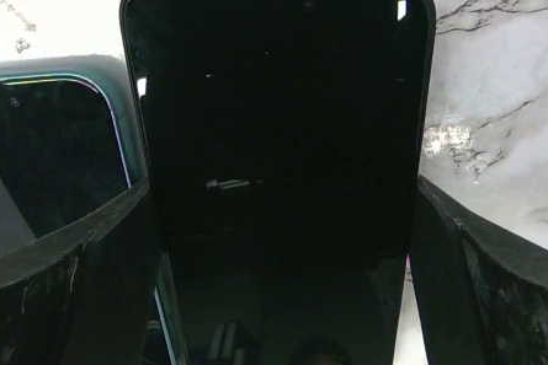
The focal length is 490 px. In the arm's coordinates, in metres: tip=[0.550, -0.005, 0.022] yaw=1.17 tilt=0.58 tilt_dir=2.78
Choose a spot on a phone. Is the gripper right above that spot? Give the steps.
Phone: at (280, 78)
Where the gripper would land: (286, 184)
Offset right in the picture ≈ 0.001 m
Offset up in the picture ≈ 0.037 m
Picture right, in the arm's axes = (cos(yaw), sin(yaw)) = (cos(1.17), sin(1.17)) = (0.390, 0.921)
Picture up, in the arm's axes = (-sin(yaw), cos(yaw)) = (-0.921, 0.390)
Move = offset right · picture right + offset up · picture up = 0.001 · (0.390, 0.921) + 0.037 · (-0.921, 0.390) = (-0.034, 0.015) m
Goal = tip + move = (0.550, -0.005) + (-0.034, 0.015) = (0.516, 0.010) m
Distance to move = √((-0.034)² + 0.015²) = 0.037 m
Lined up (within 0.02 m)? 0.037 ≥ 0.02, so no
